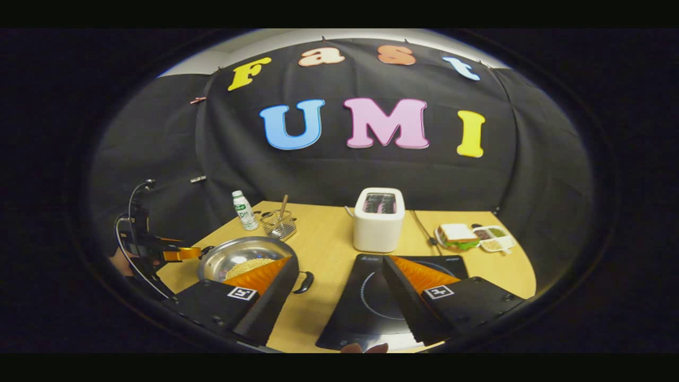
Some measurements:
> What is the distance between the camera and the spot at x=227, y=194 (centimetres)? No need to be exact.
Around 84 centimetres
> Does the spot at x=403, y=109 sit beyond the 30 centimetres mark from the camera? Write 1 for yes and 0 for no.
1
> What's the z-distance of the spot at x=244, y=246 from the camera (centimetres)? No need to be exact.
Around 37 centimetres
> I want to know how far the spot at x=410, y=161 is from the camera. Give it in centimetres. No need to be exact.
Around 61 centimetres
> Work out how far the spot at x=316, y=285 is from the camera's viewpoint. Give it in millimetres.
Around 316 millimetres
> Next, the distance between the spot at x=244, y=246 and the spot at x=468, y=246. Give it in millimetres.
Around 646 millimetres
